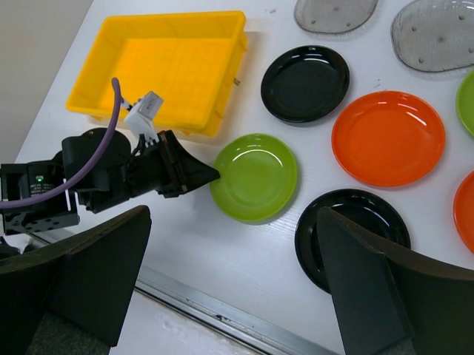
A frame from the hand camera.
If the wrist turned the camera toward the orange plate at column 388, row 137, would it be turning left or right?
right
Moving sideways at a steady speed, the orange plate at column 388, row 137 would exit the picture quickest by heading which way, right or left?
right
